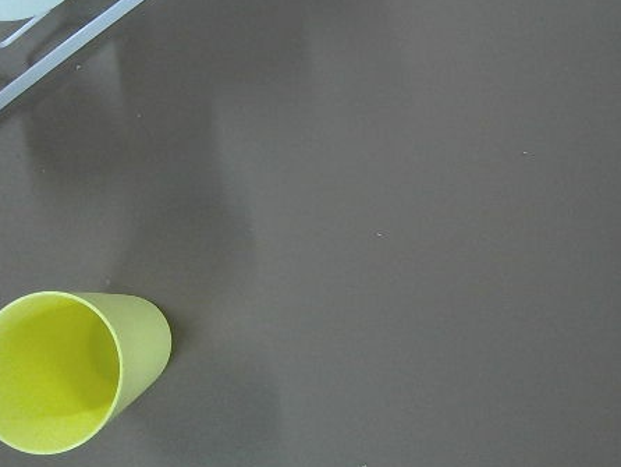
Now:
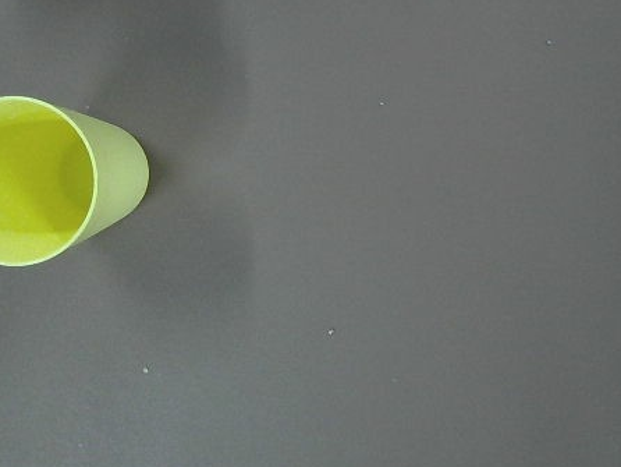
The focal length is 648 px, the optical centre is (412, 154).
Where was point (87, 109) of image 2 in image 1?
[108, 285]
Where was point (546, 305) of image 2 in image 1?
[569, 406]
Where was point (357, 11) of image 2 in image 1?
[343, 154]
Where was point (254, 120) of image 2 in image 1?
[263, 269]
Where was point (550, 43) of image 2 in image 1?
[525, 153]
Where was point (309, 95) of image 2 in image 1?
[311, 237]
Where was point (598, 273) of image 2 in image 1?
[613, 365]
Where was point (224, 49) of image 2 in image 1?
[227, 208]
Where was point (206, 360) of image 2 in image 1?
out of view
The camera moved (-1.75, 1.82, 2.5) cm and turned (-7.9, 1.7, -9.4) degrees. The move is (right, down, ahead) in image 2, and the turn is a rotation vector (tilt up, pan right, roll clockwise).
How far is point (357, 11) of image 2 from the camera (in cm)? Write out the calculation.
Match in image 1: (343, 154)
Lens distortion: small
Without the rotation = (343, 154) rotated by (7.9, -1.7, 9.4) degrees = (331, 51)
Parallax in y = 51 − 11 = 40 px
Pixels from centre = 51 − 154 = -103 px
Depth = (focal length × move down − pixels from centre × move ahead) ÷ parallax = (648 × 1.82 − (-103) × 2.5) ÷ 40 = (1179.36 − (-257.5)) ÷ 40 = 1436.86 ÷ 40 = 35.9 cm
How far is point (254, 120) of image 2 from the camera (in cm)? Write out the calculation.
Match in image 1: (263, 269)
Lens distortion: small
Without the rotation = (263, 269) rotated by (7.9, -1.7, 9.4) degrees = (235, 152)
Parallax in y = 152 − 120 = 32 px
Pixels from centre = 152 − 154 = -2 px
Depth = (focal length × move down − pixels from centre × move ahead) ÷ parallax = (648 × 1.82 − (-2) × 2.5) ÷ 32 = (1179.36 − (-5)) ÷ 32 = 1184.36 ÷ 32 = 37.0 cm
